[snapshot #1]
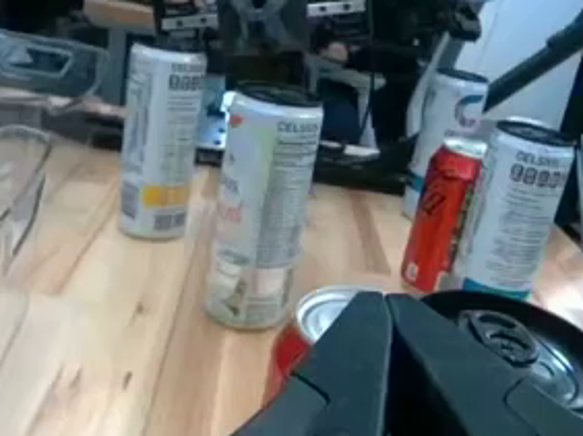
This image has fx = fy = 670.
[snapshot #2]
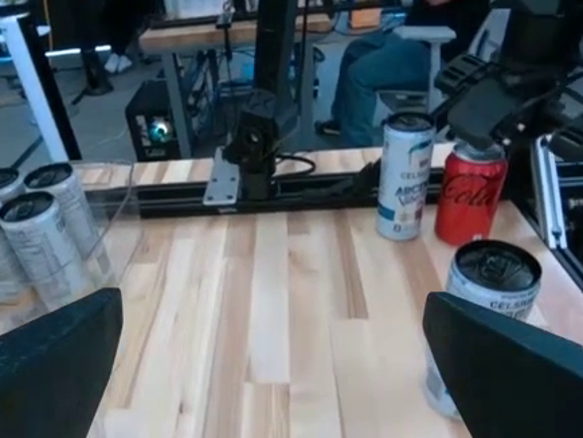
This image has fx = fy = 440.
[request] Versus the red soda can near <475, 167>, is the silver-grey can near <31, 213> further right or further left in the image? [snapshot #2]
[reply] left
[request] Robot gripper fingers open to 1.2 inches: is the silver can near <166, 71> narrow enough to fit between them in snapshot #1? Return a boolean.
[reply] False
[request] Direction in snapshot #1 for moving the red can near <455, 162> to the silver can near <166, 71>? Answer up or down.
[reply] up
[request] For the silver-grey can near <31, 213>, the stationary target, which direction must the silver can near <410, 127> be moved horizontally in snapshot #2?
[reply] left
